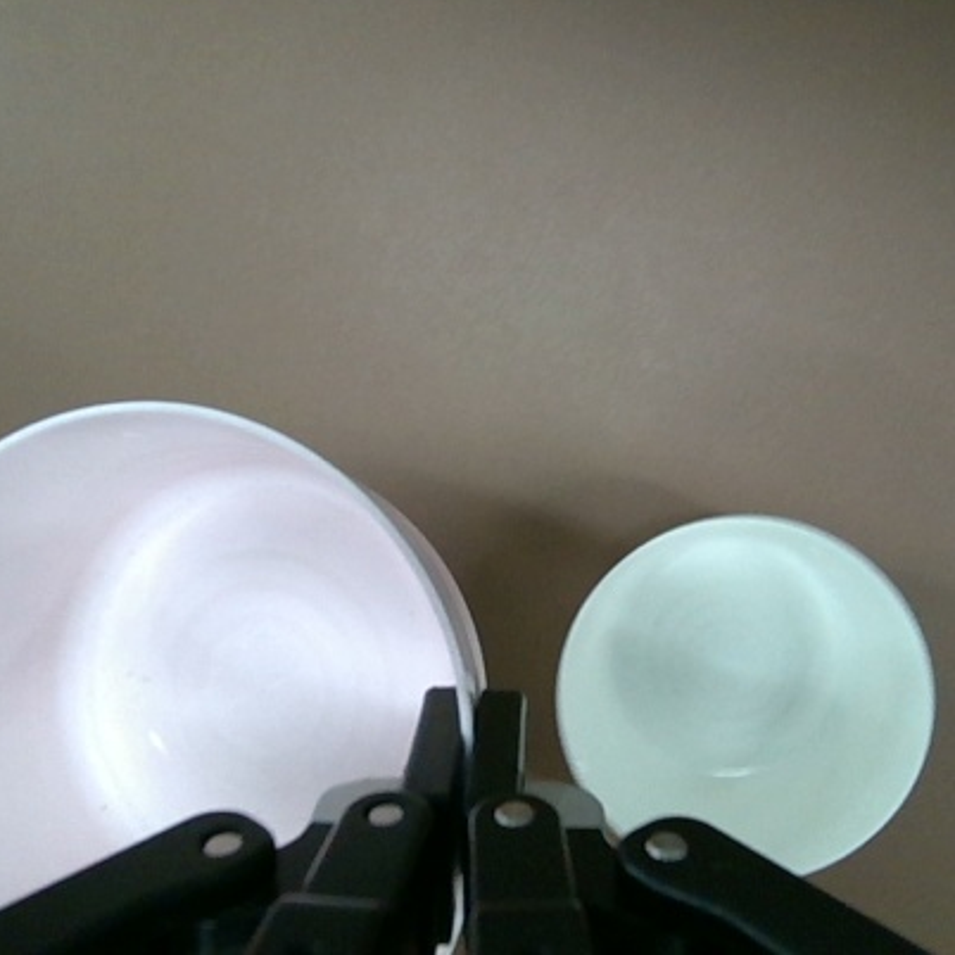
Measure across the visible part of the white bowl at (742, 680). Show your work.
Real size: about 12.5 cm
Opposite edges: (566, 640), (932, 732)
Size in pixels = sqrt((932 - 566)^2 + (732 - 640)^2) = 377 px
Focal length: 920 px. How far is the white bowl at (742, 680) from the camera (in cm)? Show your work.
Depth = focal length * real size / size in pixels = 920 * 12.5 / 377 = 30.5 cm
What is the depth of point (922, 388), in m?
0.330
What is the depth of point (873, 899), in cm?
33.3
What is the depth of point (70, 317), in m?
0.361
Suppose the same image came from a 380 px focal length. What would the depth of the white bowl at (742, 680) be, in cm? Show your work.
Depth = focal length * real size / size in pixels = 380 * 12.5 / 377 = 12.6 cm
